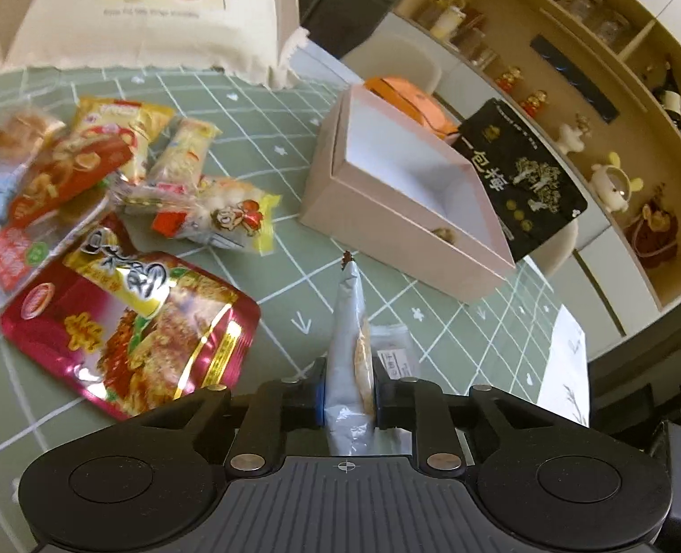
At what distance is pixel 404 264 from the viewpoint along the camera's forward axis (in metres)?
0.288

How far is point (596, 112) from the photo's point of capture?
964 mm

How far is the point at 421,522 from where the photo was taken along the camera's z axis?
0.044 m

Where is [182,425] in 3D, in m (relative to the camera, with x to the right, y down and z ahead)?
(-0.041, 0.038, 0.072)

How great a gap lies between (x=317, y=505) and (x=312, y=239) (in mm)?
220

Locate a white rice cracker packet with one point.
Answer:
[347,338]

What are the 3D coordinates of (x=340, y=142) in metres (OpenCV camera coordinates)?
(0.000, -0.103, 0.244)

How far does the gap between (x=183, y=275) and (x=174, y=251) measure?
1.19 inches

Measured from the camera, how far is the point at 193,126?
0.223m

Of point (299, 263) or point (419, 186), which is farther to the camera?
point (419, 186)

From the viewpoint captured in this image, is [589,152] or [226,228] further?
[589,152]

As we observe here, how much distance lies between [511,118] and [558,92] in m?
1.037

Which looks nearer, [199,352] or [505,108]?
[199,352]

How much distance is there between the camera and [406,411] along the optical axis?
0.091 metres

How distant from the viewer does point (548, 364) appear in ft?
1.209

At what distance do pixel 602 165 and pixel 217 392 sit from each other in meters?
1.528

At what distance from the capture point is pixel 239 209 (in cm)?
19.7

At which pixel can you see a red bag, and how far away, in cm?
[130,329], 13.3 cm

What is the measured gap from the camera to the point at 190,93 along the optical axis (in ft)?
0.931
